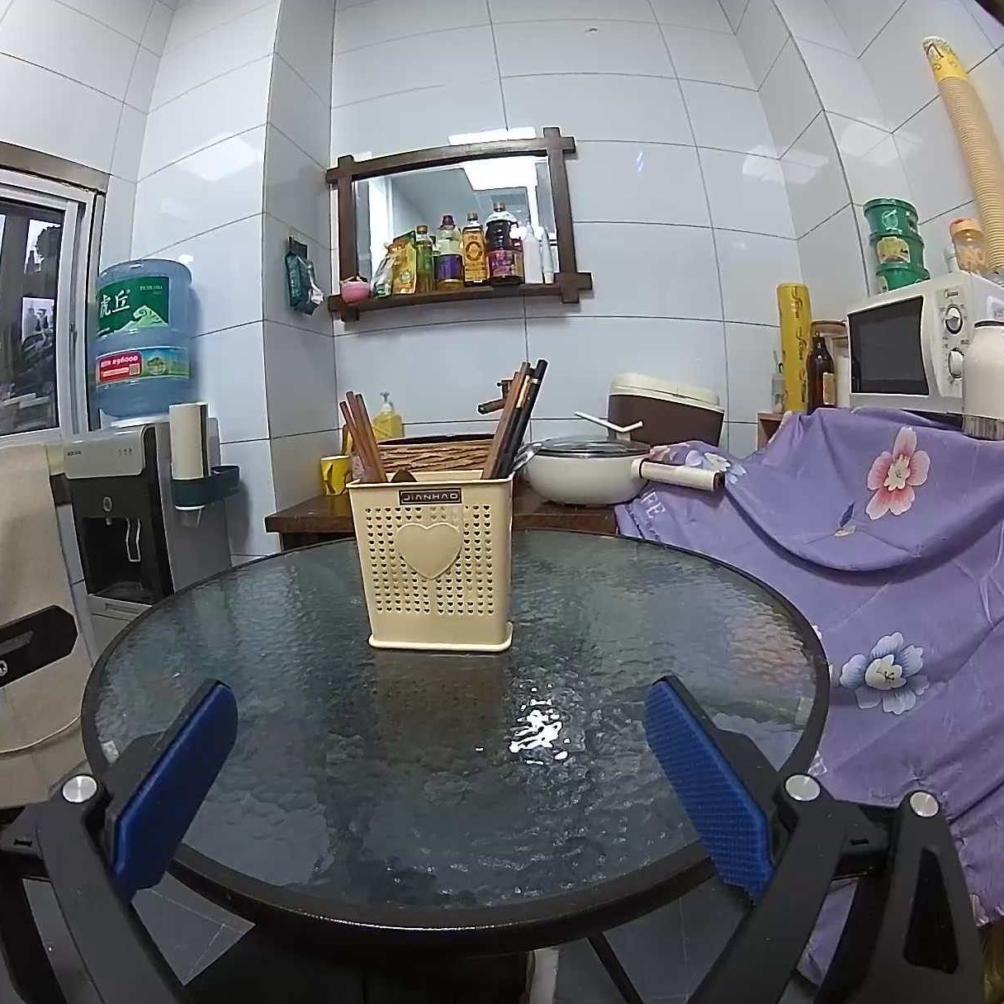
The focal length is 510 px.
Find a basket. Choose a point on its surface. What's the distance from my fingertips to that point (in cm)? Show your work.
Where the fingertips would meet: at (442, 673), depth ≈ 12.9 cm
Basket: at (437, 534), depth ≈ 43.2 cm
Ahead = object depth − fingertip depth = 43.2 − 12.9 = 30.3 cm
Right of the fingertips ≈ -0.2 cm
Down from the fingertips ≈ -3.6 cm
Distance = √(ahead² + right² + down²) = √(30.3² + (-0.2)² + (-3.6)²) = 30.5 cm
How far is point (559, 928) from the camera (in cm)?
17.7
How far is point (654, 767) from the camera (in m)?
0.28
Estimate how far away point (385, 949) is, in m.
0.18
